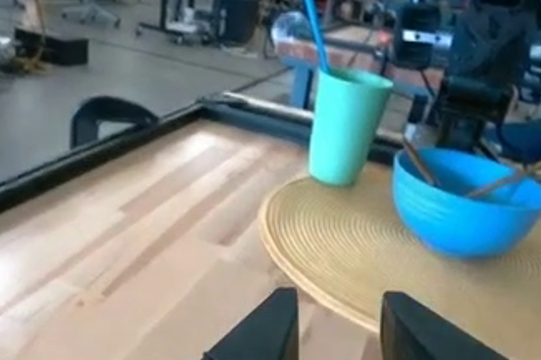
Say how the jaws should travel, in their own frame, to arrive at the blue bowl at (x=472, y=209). right 13.7cm / down 9.1cm / forward 34.8cm
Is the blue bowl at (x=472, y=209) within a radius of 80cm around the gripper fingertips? yep
